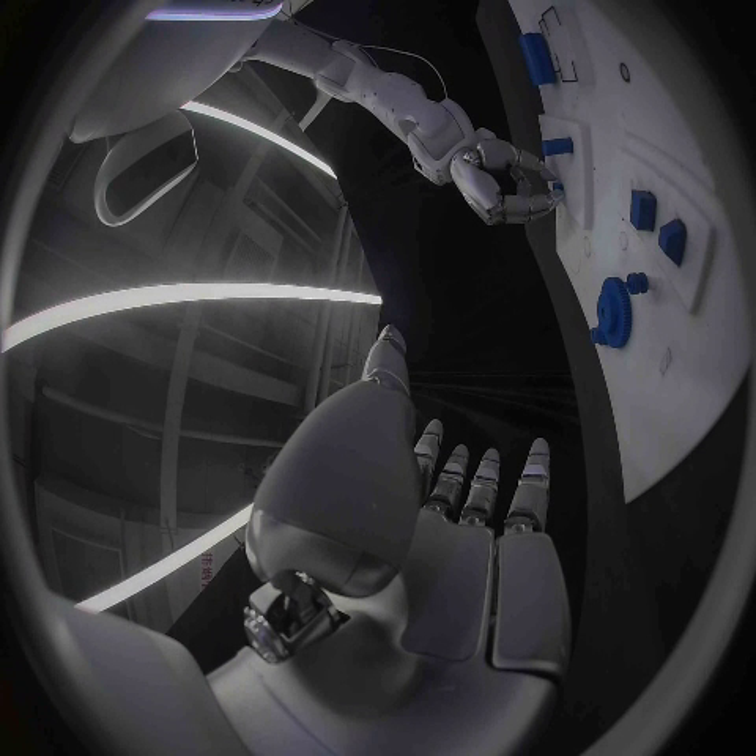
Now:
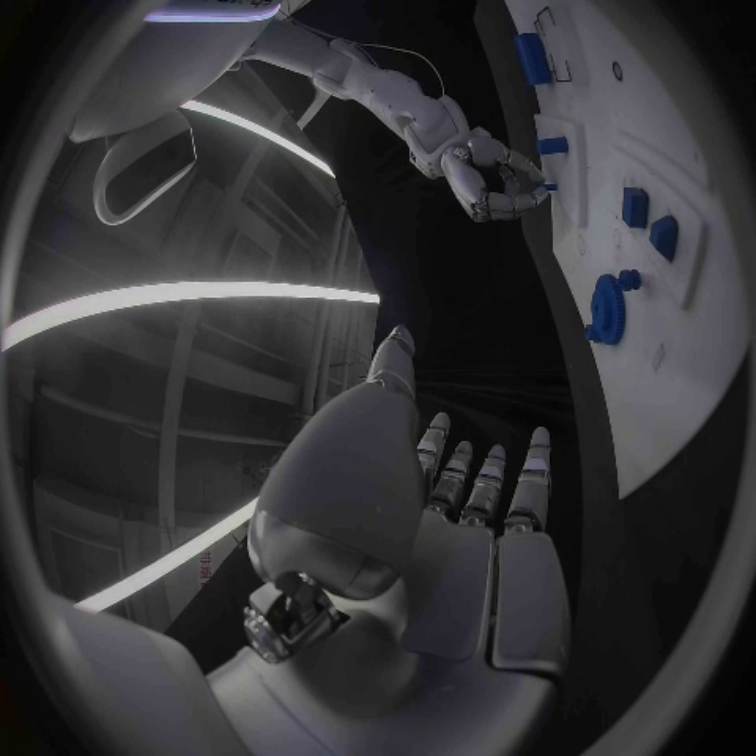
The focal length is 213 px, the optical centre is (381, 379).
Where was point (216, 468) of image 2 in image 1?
[218, 469]
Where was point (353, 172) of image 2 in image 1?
[354, 173]
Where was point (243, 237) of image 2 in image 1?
[244, 238]
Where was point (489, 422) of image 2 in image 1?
[491, 424]
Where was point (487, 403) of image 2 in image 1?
[489, 405]
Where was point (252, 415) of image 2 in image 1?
[254, 416]
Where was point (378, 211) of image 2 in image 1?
[380, 213]
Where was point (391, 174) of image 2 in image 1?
[393, 175]
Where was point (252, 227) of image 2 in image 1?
[254, 228]
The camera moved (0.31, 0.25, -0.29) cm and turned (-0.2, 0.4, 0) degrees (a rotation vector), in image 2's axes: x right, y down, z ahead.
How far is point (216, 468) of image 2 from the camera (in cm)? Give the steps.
In image 1: (218, 469)
Lens distortion: too large to triangulate
Depth ≈ 190.0 cm
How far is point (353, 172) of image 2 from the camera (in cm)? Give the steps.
In image 1: (354, 173)
Lens distortion: small
Corrected for the turn = (354, 173) rotated by (0.2, -0.4, 0) degrees = (352, 171)
Shift in x = 352 - 353 = -1 px, too small to triangulate
Depth ≈ 115.7 cm
